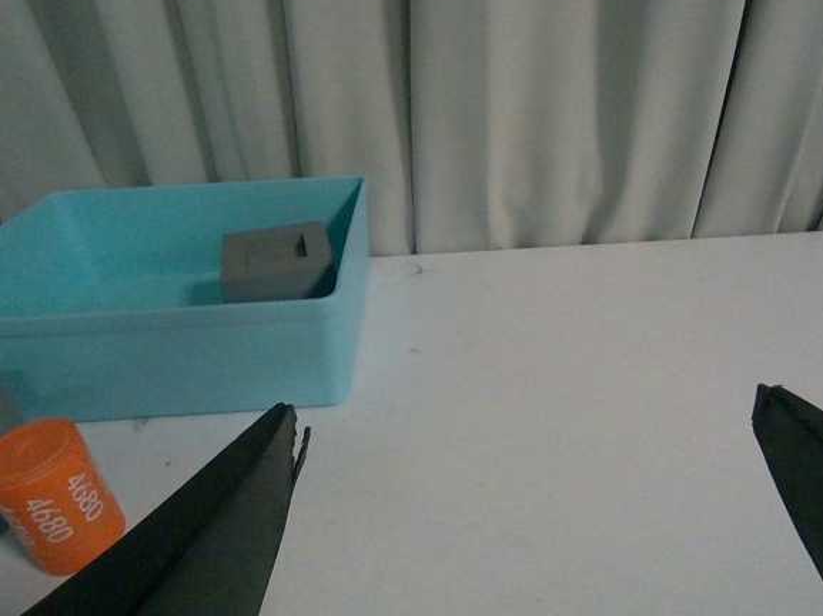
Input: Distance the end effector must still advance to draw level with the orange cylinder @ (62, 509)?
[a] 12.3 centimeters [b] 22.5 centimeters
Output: [a]
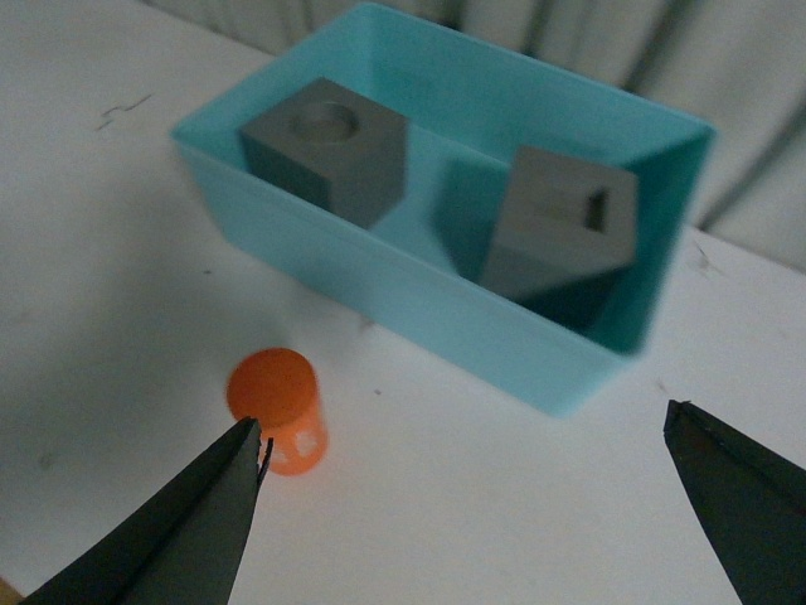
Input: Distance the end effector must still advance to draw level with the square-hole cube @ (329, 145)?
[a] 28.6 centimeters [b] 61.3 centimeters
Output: [a]
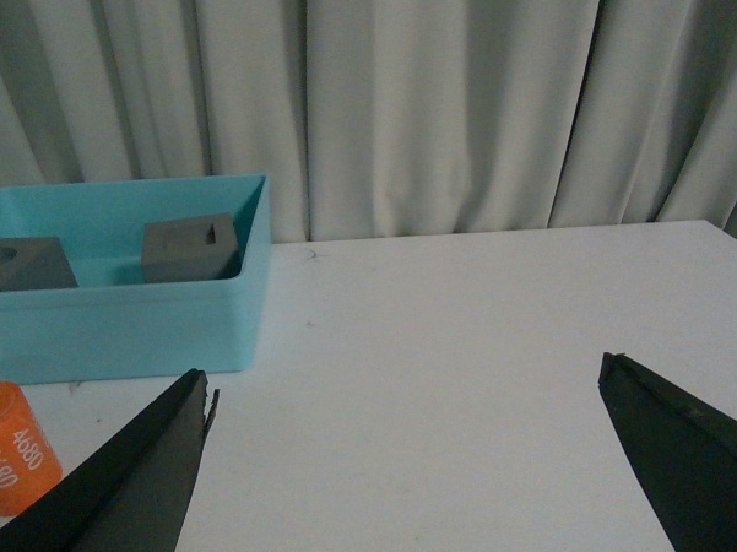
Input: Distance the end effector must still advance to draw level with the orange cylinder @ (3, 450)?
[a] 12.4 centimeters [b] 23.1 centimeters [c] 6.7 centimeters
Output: [a]
